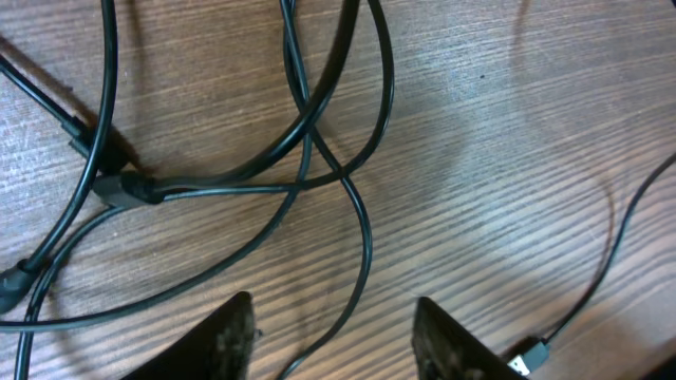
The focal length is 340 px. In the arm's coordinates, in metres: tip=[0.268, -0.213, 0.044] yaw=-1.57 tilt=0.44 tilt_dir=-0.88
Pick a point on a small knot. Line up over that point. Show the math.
Small knot: at (121, 190)
Going straight down, the gripper lands at: (290, 245)
Offset right in the picture ≈ -0.058 m
Offset up in the picture ≈ 0.030 m
Picture right, in the arm's axes = (cos(yaw), sin(yaw)) = (cos(-1.57), sin(-1.57)) = (0.001, -1.000)
Picture up, in the arm's axes = (-sin(yaw), cos(yaw)) = (1.000, 0.001)
Move = offset right × picture right + offset up × picture up = -0.058 × (0.001, -1.000) + 0.030 × (1.000, 0.001) = (0.030, 0.058) m
New position = tip + move = (0.268, -0.213) + (0.030, 0.058) = (0.298, -0.155) m
Length of the move = √(0.030² + 0.058²) = 0.065 m
Lined up before moving (within 0.02 m)? 0.065 ≥ 0.02, so no
